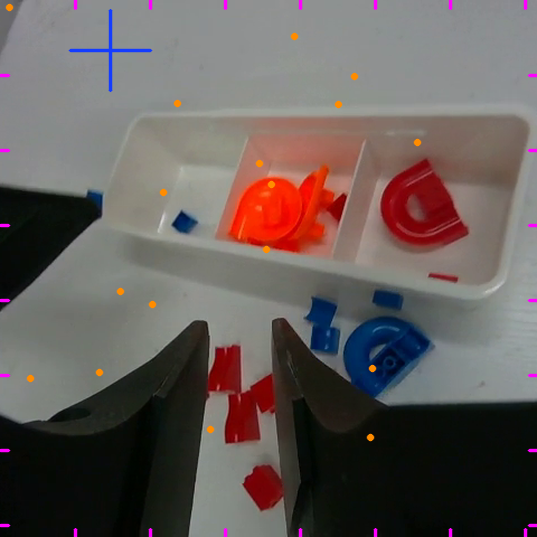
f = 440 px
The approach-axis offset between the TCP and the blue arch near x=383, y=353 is 4.2 cm.
